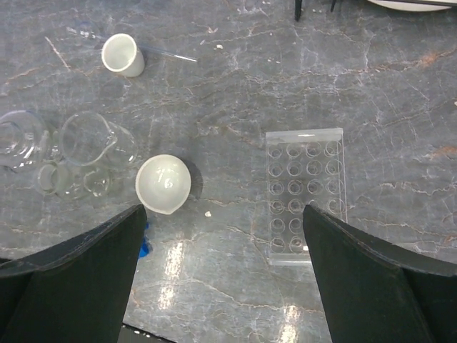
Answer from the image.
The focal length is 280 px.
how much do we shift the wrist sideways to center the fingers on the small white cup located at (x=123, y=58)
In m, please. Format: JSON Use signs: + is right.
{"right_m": -0.123}
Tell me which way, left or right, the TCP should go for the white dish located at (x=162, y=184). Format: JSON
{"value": "left"}
